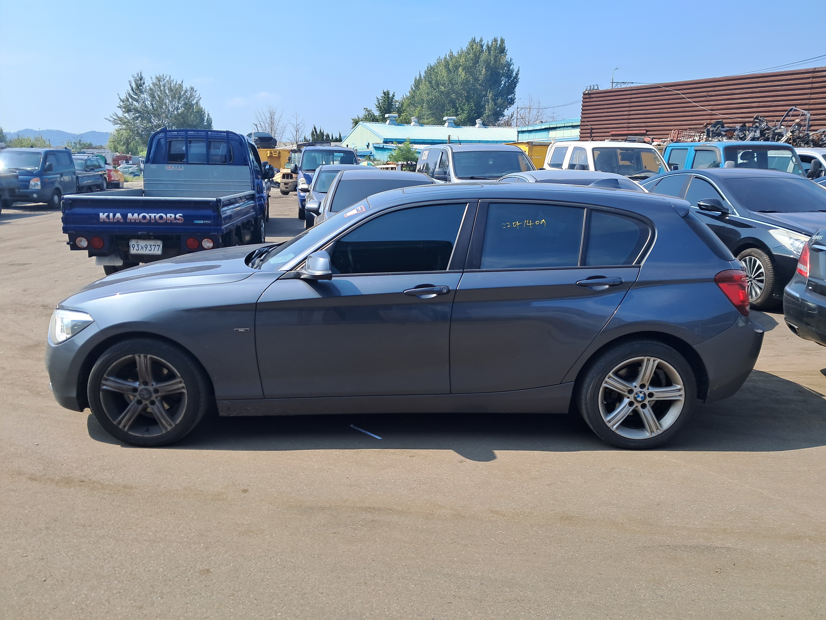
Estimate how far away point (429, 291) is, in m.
3.332
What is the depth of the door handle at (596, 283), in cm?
337.5
